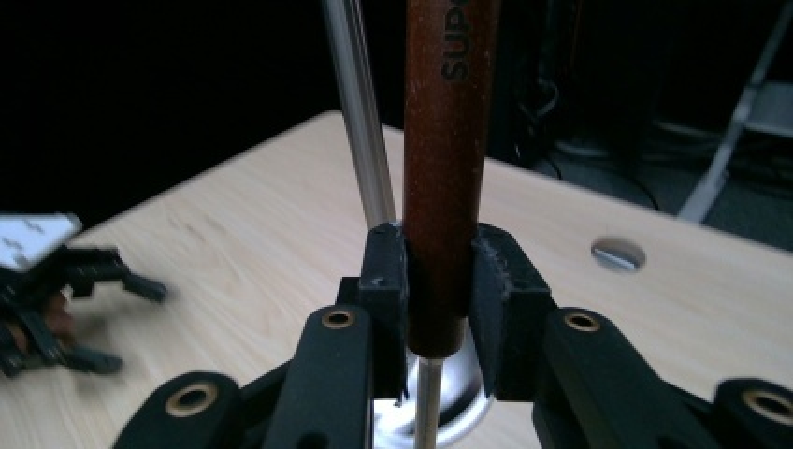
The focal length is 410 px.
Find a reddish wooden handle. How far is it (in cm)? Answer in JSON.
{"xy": [453, 25], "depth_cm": 7.4}
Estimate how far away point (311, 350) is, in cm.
6.3
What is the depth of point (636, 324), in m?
0.326
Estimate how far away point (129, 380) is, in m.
0.364
